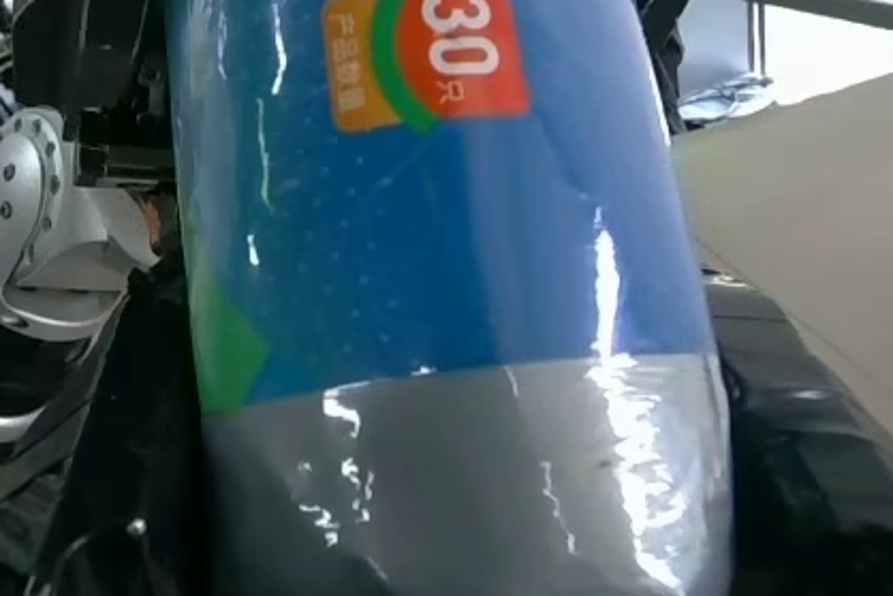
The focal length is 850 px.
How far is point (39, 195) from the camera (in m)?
0.241
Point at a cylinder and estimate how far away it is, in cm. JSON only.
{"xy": [462, 402], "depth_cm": 5.7}
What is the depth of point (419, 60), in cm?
6.3
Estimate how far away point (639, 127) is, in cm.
6.6
